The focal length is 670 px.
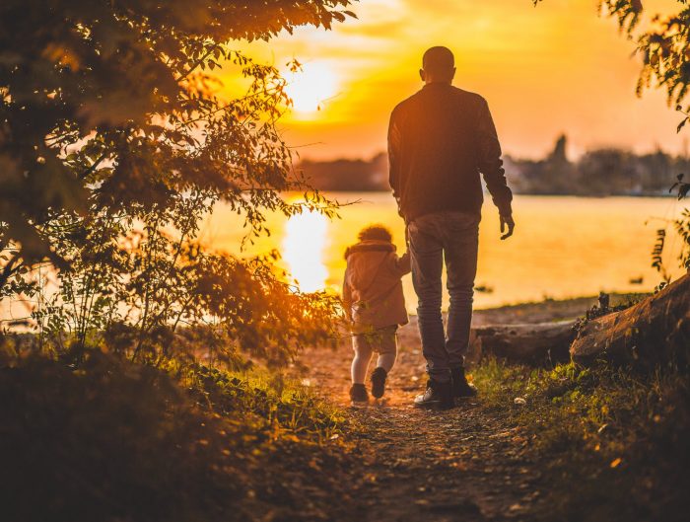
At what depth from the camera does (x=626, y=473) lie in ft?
11.5

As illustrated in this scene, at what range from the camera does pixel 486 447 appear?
458 centimetres

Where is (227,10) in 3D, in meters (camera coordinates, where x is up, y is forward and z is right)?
(1.69, 4.53, -0.80)

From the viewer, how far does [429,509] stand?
11.9ft

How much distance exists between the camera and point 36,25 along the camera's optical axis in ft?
11.4

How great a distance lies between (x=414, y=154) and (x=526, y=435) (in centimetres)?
261

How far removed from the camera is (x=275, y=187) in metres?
4.89

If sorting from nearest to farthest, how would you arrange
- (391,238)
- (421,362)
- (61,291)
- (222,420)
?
(222,420) < (61,291) < (391,238) < (421,362)

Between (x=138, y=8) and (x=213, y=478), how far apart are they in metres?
2.60

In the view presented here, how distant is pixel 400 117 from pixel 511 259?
1394 inches

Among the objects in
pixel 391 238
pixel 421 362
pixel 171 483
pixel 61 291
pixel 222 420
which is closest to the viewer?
pixel 171 483

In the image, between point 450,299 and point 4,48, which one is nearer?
point 4,48

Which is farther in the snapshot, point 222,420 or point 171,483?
point 222,420

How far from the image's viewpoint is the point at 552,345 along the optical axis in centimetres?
746

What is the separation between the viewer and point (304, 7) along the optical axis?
4.57 meters

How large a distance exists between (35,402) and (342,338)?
6.69 feet

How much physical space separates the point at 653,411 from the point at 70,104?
379cm

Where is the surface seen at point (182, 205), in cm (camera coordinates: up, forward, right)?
(40, 482, -117)

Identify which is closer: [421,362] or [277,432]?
[277,432]

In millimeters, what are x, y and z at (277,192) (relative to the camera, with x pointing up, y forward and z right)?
(502, 4945, -498)

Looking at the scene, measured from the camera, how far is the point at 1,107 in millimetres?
3770

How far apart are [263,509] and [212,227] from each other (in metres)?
2.33

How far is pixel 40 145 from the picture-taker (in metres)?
3.27
